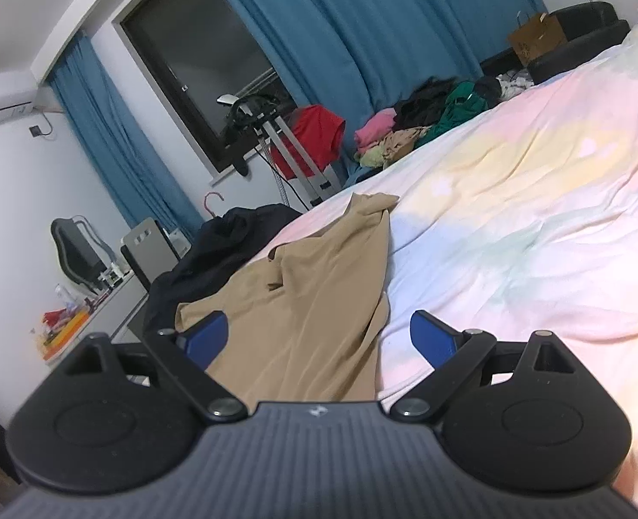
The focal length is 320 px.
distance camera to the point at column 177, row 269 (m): 0.73
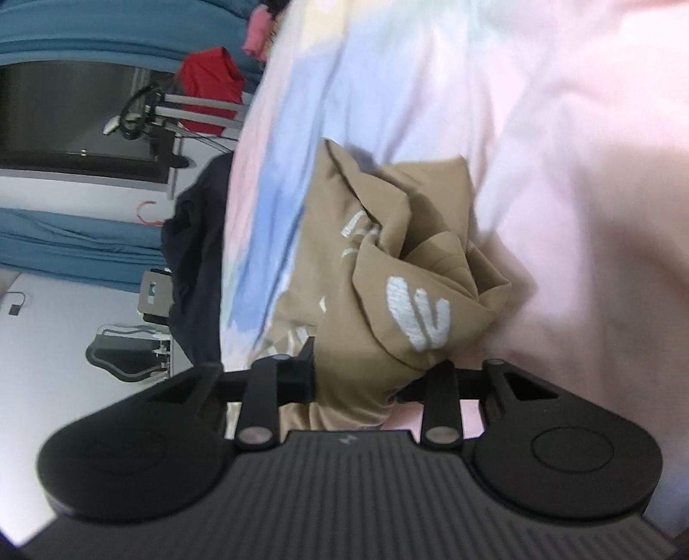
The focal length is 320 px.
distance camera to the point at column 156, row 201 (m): 1.67
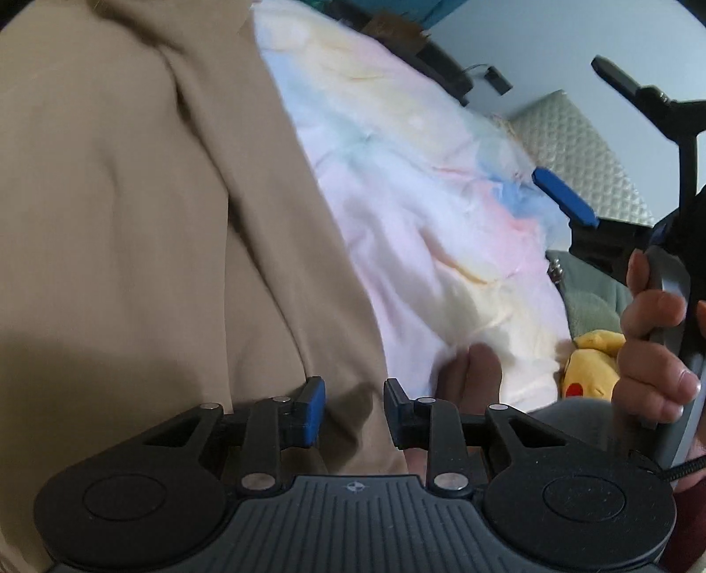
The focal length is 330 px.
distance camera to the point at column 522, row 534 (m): 0.04
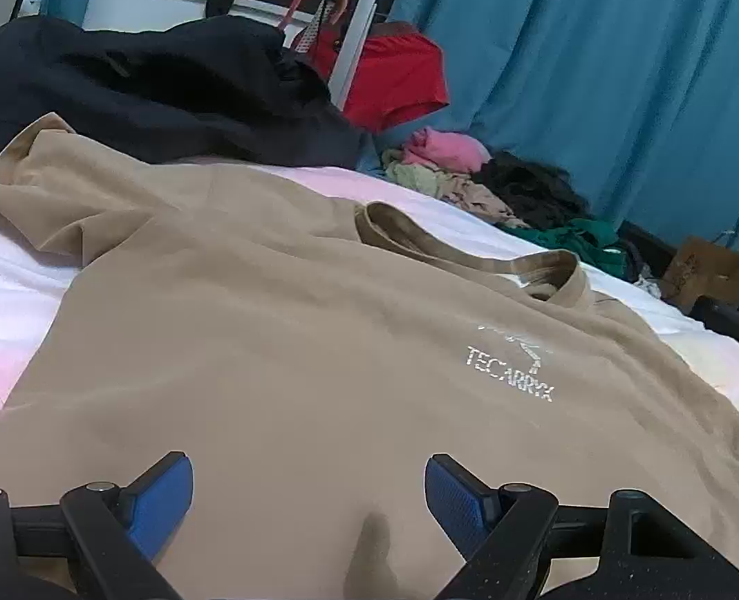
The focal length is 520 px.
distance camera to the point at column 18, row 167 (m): 0.31
